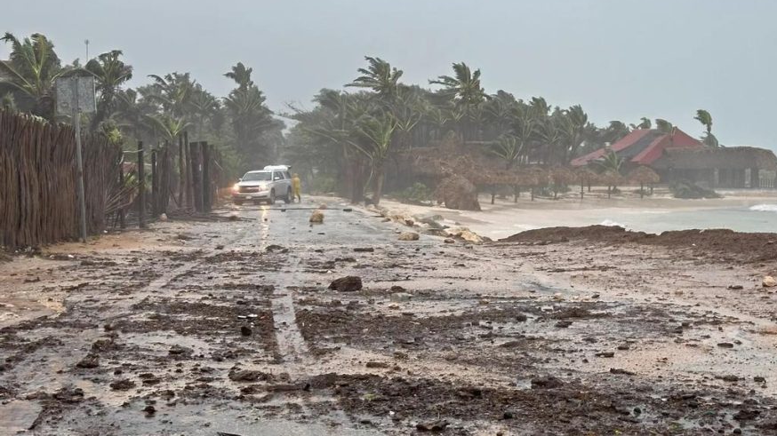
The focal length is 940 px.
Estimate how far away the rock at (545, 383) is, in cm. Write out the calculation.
Endpoints: (531, 385), (563, 382)
Real size ≈ 21.3 cm
Size in pixels = √((563 − 531)² + (385 − 382)²) = 32 px
Depth = focal length × real size ÷ size in pixels = 940 × 21.3 ÷ 32 = 625.7 cm
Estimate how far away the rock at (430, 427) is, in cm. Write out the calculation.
Endpoints: (415, 428), (449, 423)
Real size ≈ 18.7 cm
Size in pixels = √((449 − 415)² + (428 − 423)²) = 34 px
Depth = focal length × real size ÷ size in pixels = 940 × 18.7 ÷ 34 = 517.0 cm
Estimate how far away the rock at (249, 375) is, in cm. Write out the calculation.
Endpoints: (228, 375), (270, 375)
Real size ≈ 28.2 cm
Size in pixels = 270 − 228 = 42 px
Depth = focal length × real size ÷ size in pixels = 940 × 28.2 ÷ 42 = 631.1 cm
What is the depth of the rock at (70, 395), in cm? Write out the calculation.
Endpoints: (51, 395), (84, 395)
Real size ≈ 19.7 cm
Size in pixels = 84 − 51 = 33 px
Depth = focal length × real size ÷ size in pixels = 940 × 19.7 ÷ 33 = 561.2 cm
